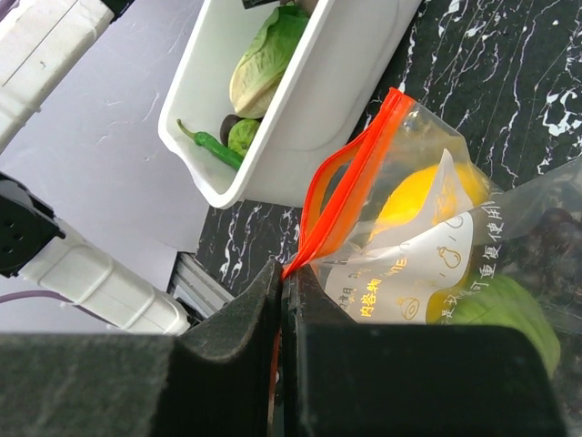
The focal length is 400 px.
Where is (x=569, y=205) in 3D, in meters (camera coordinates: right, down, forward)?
(0.222, -0.011, 0.304)

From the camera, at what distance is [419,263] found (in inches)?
6.28

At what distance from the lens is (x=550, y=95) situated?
1.119 feet

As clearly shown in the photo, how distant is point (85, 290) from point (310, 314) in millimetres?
387

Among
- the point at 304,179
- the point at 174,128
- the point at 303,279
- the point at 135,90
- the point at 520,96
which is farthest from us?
the point at 135,90

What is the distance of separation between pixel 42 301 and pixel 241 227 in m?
0.377

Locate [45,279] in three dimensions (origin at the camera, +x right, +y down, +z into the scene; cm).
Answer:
(-23.3, 5.9, 38.0)

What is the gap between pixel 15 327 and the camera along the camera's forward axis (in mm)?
691

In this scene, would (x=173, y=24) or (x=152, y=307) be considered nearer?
(x=152, y=307)

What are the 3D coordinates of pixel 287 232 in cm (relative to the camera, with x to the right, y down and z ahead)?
(-0.4, 2.1, 58.4)

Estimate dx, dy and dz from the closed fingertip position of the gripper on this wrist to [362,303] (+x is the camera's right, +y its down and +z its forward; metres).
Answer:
(0.030, 0.014, 0.001)

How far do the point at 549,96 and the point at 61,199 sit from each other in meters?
0.713

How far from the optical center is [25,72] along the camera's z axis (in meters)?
0.324

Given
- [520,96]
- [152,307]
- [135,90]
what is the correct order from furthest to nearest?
[135,90] → [152,307] → [520,96]

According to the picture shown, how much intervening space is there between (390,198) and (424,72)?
0.352 m

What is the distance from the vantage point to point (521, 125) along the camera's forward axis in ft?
1.166

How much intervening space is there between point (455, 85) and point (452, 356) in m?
0.447

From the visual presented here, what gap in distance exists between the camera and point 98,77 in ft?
2.181

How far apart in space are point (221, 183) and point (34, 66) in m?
0.234

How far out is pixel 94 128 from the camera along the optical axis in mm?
682

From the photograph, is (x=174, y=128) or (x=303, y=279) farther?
(x=174, y=128)

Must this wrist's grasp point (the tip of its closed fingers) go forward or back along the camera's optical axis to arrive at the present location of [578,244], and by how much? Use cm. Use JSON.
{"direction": "forward", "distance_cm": 13.7}

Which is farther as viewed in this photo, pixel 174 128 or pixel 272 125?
pixel 174 128

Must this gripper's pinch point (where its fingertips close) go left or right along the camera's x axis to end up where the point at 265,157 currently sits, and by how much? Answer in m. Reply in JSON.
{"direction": "left", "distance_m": 0.025}

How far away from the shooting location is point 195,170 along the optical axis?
0.523 meters

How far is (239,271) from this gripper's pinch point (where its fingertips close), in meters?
0.526

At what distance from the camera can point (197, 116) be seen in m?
0.670
